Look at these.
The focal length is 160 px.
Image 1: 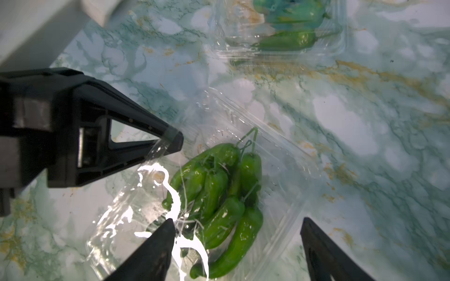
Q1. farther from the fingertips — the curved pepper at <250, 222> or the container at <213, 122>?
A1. container

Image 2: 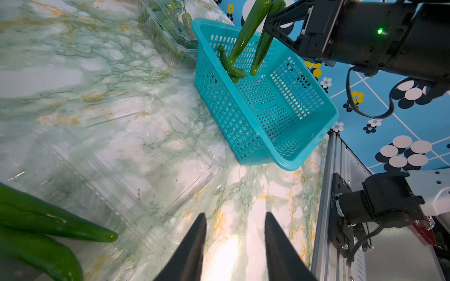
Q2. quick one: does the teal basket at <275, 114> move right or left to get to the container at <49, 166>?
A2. left

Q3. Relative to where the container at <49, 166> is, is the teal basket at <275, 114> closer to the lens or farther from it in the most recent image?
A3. farther

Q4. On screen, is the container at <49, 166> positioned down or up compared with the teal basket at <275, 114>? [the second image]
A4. down

